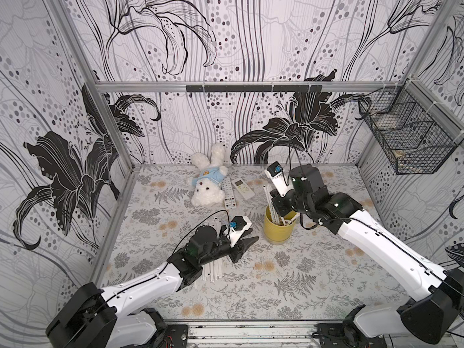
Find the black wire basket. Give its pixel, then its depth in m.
(413, 130), 0.907 m
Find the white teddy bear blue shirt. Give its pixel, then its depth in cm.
(208, 190), 102.2 cm
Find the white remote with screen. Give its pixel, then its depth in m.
(241, 186), 1.134 m
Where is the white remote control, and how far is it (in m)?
(228, 199), 1.080 m
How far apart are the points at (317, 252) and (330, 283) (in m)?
0.120
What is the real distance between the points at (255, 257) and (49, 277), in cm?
67.5
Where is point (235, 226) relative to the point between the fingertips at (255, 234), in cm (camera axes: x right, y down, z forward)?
-6.5, -4.3, -11.4
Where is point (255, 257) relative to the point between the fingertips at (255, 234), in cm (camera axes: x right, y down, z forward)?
1.4, 12.1, 16.4
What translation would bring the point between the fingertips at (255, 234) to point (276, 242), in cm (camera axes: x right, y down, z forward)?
10.1, 6.8, 18.7
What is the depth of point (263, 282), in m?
0.867
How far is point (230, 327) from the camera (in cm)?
78.6
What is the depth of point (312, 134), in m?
1.154
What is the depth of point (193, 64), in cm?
89.4
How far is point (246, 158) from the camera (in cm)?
125.4
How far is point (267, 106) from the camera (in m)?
1.035
